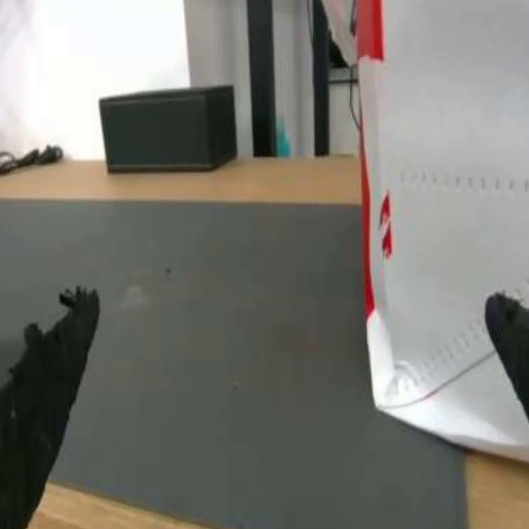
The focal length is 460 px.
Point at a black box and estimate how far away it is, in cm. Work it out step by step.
Position in the image: (180, 130)
Edges: (103, 136), (234, 126)
Size in the image = sqrt((234 - 103)^2 + (136 - 126)^2) = 131 px
Actual size ≈ 22.9 cm
Distance = focal length * actual size / size in the image = 460 * 22.9 / 131 = 80.4 cm
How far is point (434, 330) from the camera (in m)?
0.23
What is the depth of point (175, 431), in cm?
25.1
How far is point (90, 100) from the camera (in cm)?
93.3
